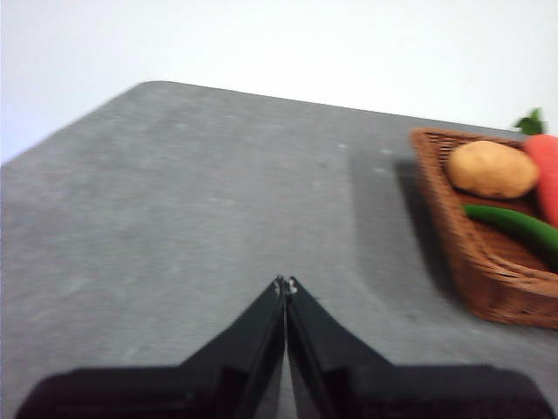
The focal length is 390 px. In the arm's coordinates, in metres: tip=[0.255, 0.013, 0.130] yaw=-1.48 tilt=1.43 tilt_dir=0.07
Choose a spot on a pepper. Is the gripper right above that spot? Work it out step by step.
Pepper: pixel (514, 226)
Going straight down, the gripper lands: below the image
Offset right in the image: about 0.234 m
Offset up in the image: about 0.222 m
Image right, in the arm's axes = (cos(yaw), sin(yaw)) = (cos(-1.48), sin(-1.48)) = (0.091, -0.996)
Image up, in the arm's axes = (-sin(yaw), cos(yaw)) = (0.996, 0.091)
Move = offset right * image right + offset up * image up = 0.234 * (0.091, -0.996) + 0.222 * (0.996, 0.091) = (0.242, -0.213) m
Goal = tip + move = (0.255, 0.013) + (0.242, -0.213) = (0.497, -0.200) m
Length of the move = sqrt(0.242^2 + (-0.213)^2) = 0.322 m
Lined up (within 0.02 m)? 0.322 >= 0.02, so no
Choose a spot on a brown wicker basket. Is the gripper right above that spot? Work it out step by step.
Brown wicker basket: pixel (452, 236)
Going straight down, the gripper lands: below the image
Offset right in the image: about 0.138 m
Offset up in the image: about 0.153 m
Image right, in the arm's axes = (cos(yaw), sin(yaw)) = (cos(-1.48), sin(-1.48)) = (0.091, -0.996)
Image up, in the arm's axes = (-sin(yaw), cos(yaw)) = (0.996, 0.091)
Move = offset right * image right + offset up * image up = 0.138 * (0.091, -0.996) + 0.153 * (0.996, 0.091) = (0.165, -0.124) m
Goal = tip + move = (0.255, 0.013) + (0.165, -0.124) = (0.420, -0.111) m
Length of the move = sqrt(0.165^2 + (-0.124)^2) = 0.206 m
Lined up (within 0.02 m)? 0.206 >= 0.02, so no
